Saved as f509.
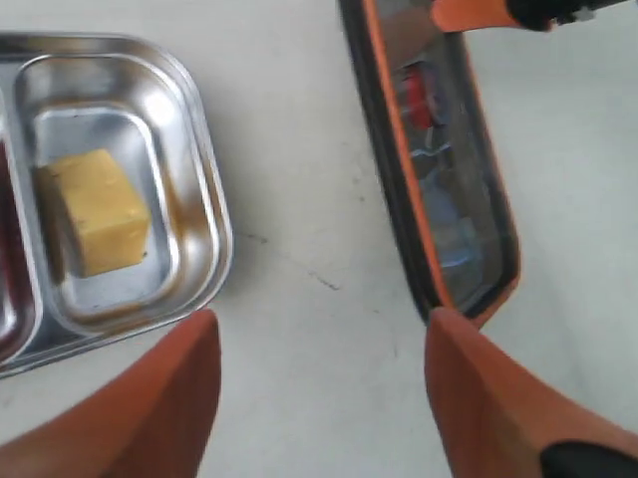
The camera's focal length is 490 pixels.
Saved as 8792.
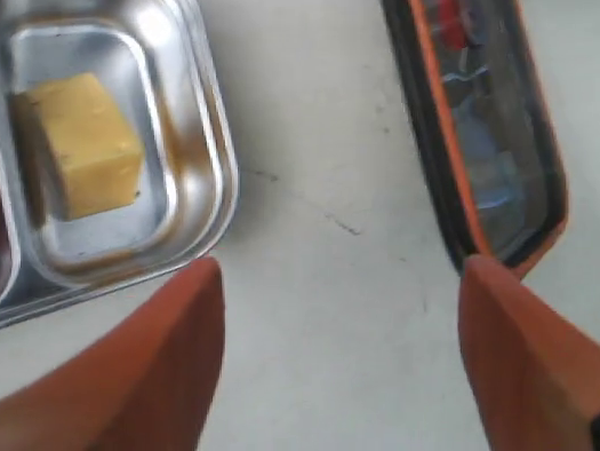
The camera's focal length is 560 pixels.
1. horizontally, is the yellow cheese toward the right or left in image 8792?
Left
